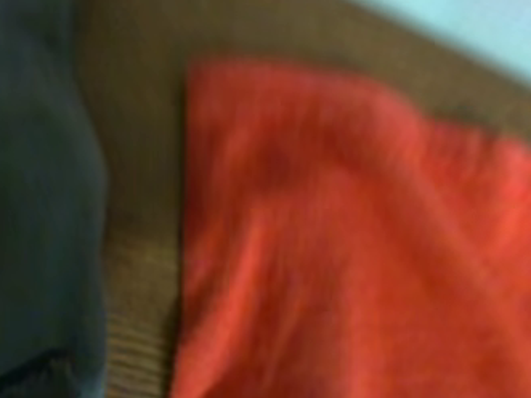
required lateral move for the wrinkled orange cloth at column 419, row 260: Right
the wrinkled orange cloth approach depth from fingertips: 2.2 in
